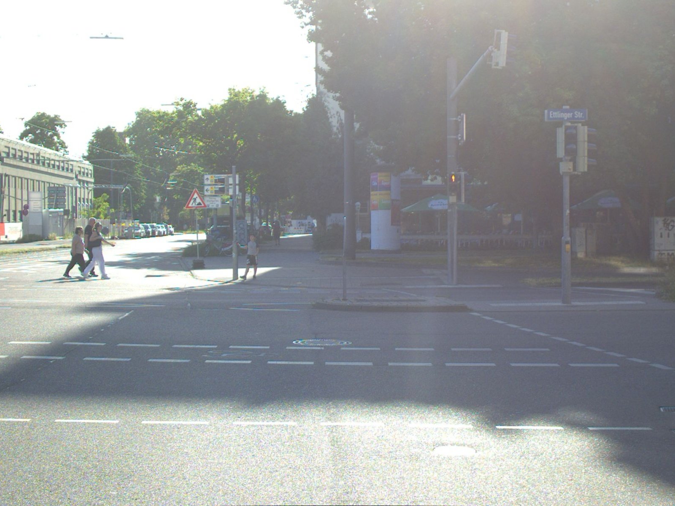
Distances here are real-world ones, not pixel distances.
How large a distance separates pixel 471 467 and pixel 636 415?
326 centimetres

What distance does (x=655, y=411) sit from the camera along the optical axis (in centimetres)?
1270

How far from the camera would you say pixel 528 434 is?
1126 centimetres

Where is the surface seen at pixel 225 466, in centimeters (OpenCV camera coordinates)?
(-74, 140, 955)

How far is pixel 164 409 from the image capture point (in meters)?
12.3

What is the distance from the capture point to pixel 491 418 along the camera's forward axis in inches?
477

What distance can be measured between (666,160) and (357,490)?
39.6 meters

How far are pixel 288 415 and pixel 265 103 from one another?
2547 inches

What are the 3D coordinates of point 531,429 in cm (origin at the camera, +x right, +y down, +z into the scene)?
(154, 140, 1151)

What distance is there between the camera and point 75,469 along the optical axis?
9230mm

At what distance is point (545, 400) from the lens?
1347 centimetres

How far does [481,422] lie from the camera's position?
38.9ft

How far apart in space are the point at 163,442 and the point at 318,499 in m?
2.41

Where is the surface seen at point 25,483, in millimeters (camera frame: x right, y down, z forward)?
(-1880, 1376, 8699)

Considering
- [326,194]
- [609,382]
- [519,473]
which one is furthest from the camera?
[326,194]

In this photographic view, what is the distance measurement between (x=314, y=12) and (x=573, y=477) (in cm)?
4434

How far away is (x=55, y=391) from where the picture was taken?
1359cm

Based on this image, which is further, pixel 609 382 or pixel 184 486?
pixel 609 382

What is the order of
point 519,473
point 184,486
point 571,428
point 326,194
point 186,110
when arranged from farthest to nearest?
point 186,110 > point 326,194 > point 571,428 > point 519,473 > point 184,486

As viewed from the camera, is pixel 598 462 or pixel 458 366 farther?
pixel 458 366

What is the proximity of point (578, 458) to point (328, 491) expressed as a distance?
89.0 inches

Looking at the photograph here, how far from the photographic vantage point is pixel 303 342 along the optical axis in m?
19.0

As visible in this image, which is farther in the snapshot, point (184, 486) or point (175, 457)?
point (175, 457)
